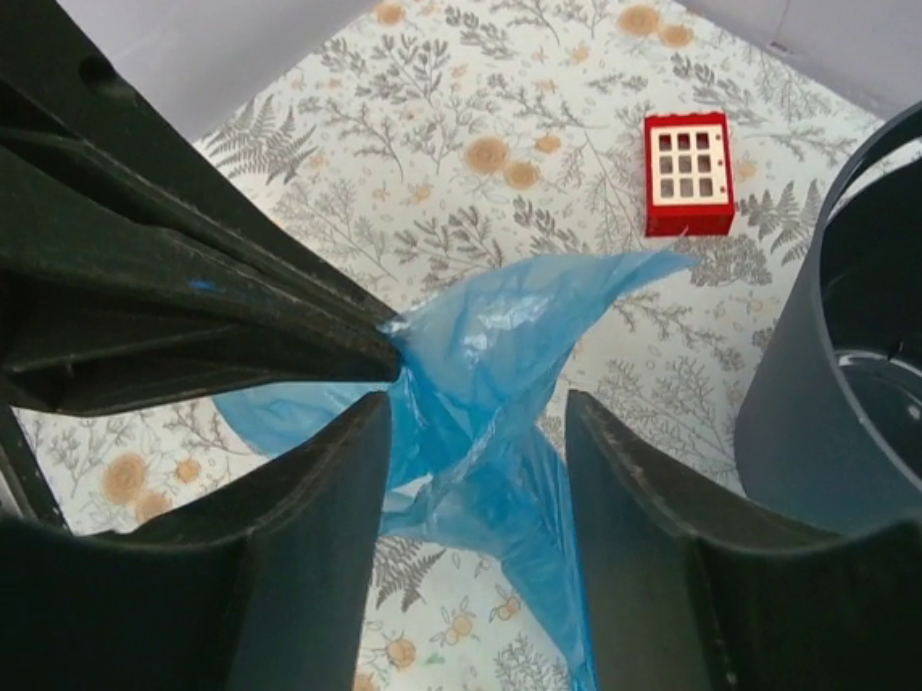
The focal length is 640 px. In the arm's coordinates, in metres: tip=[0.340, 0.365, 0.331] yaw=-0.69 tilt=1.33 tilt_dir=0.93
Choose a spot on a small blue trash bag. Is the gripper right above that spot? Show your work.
Small blue trash bag: pixel (487, 345)
Spot straight below the gripper: (480, 411)
Offset right in the image ≈ 0.003 m
Offset up in the image ≈ 0.015 m
Image right, in the arm's axes = (cos(yaw), sin(yaw)) = (cos(-0.69), sin(-0.69)) = (0.771, -0.637)
Image up, in the arm's axes = (-sin(yaw), cos(yaw)) = (0.637, 0.771)
Move = offset right × image right + offset up × image up = 0.003 × (0.771, -0.637) + 0.015 × (0.637, 0.771) = (0.012, 0.010) m
Goal = tip + move = (0.340, 0.365) + (0.012, 0.010) = (0.352, 0.375) m
Length of the move = √(0.012² + 0.010²) = 0.016 m
Lined up (within 0.02 m)? 0.016 < 0.02, so yes
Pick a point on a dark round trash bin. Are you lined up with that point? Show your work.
Dark round trash bin: pixel (866, 422)
Spot straight below the gripper: (480, 411)
Offset right in the image ≈ 0.110 m
Offset up in the image ≈ 0.010 m
Image right, in the arm's axes = (cos(yaw), sin(yaw)) = (cos(-0.69), sin(-0.69)) = (0.771, -0.637)
Image up, in the arm's axes = (-sin(yaw), cos(yaw)) = (0.637, 0.771)
Move = offset right × image right + offset up × image up = 0.110 × (0.771, -0.637) + 0.010 × (0.637, 0.771) = (0.091, -0.062) m
Goal = tip + move = (0.340, 0.365) + (0.091, -0.062) = (0.431, 0.303) m
Length of the move = √(0.091² + (-0.062)²) = 0.110 m
Lined up (within 0.02 m)? 0.110 ≥ 0.02, so no
